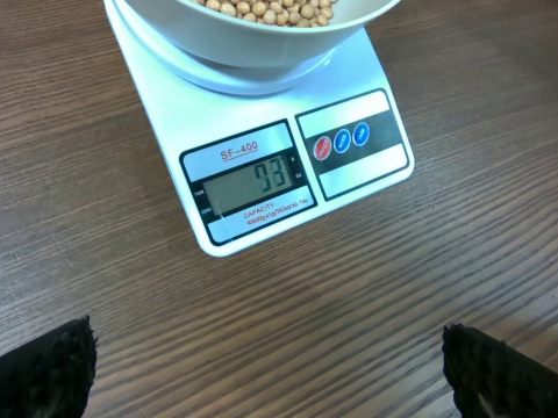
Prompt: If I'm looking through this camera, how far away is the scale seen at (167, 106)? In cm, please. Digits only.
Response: 20.5

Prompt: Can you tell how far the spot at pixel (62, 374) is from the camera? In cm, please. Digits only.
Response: 8.2

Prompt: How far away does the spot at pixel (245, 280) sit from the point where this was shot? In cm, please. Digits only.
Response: 22.6

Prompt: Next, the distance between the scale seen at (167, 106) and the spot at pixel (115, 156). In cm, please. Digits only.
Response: 4.4

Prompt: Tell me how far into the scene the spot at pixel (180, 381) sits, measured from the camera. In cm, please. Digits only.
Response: 20.8

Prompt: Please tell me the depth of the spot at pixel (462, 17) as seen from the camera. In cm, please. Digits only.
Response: 30.2

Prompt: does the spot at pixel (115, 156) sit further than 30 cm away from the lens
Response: no

